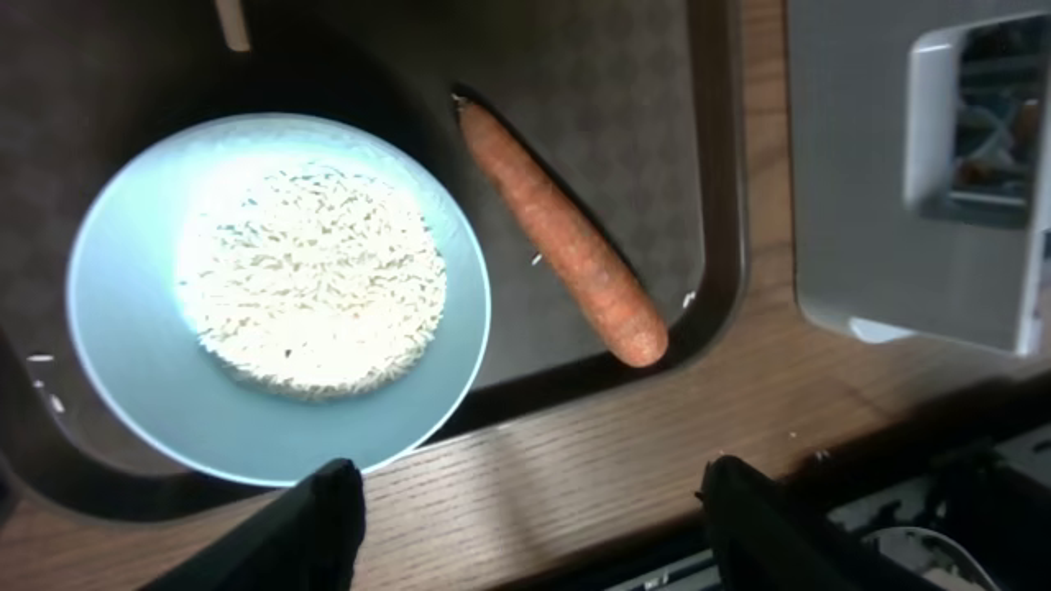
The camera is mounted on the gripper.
[INFO] width (the rice): 9.2 cm.
[INFO] distance camera to the bowl: 18.5 cm.
[INFO] the bowl located at (250, 435) / the brown serving tray located at (603, 74) distance: 18.9 cm.
